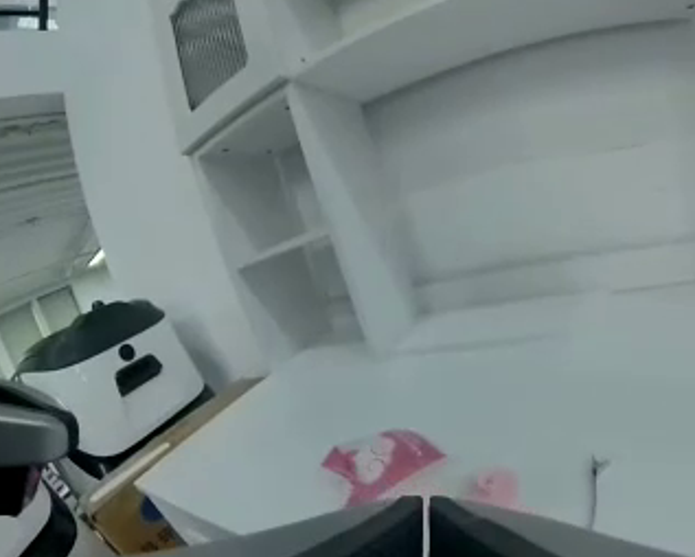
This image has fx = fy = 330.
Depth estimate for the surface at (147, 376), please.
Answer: That's 101.9 centimetres.
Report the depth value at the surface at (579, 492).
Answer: Close to 18.1 centimetres.
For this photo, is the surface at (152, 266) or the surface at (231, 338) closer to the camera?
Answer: The surface at (231, 338) is nearer the lens.
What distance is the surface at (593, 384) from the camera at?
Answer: Maybe 29.7 centimetres.
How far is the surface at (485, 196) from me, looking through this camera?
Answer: Estimated at 63.8 centimetres.
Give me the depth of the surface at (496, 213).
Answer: The depth is 63.2 centimetres.
